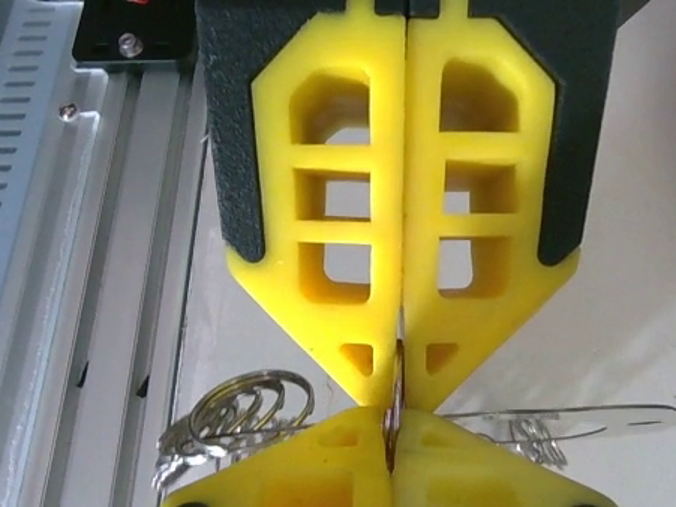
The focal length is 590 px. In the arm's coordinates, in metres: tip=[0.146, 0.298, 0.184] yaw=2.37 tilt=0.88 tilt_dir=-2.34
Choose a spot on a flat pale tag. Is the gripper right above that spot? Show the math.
Flat pale tag: at (603, 419)
Where the gripper would land: (384, 466)
Gap right in the image ~ 0.095 m
Gap up in the image ~ 0.020 m
Image right, in the arm's axes = (cos(yaw), sin(yaw)) = (cos(2.37), sin(2.37)) = (-0.717, 0.697)
Image up, in the arm's axes = (-sin(yaw), cos(yaw)) = (-0.697, -0.717)
Move = gap right * image right + gap up * image up = 0.095 * (-0.717, 0.697) + 0.020 * (-0.697, -0.717) = (-0.082, 0.052) m
Goal = tip + move = (0.146, 0.298) + (-0.082, 0.052) = (0.064, 0.350) m
Distance to move = sqrt((-0.082)**2 + 0.052**2) = 0.097 m
Lined up (within 0.02 m)? 0.097 >= 0.02, so no
